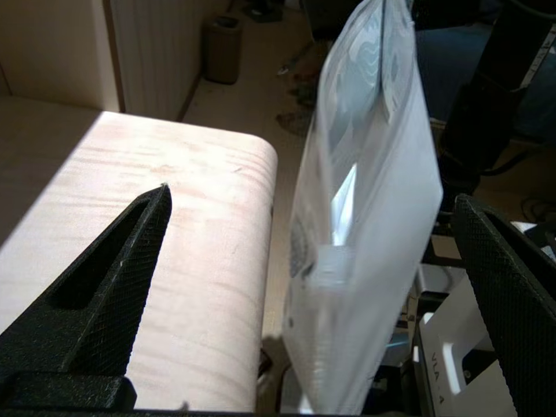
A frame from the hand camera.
Say the depth of the surface at [204, 375]. Use millimetres. Return JSON. -> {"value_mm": 251}
Say the depth of the surface at [529, 70]. Use millimetres. Return JSON. -> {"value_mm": 468}
Say the depth of the surface at [222, 194]. Use millimetres. Return JSON. -> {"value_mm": 376}
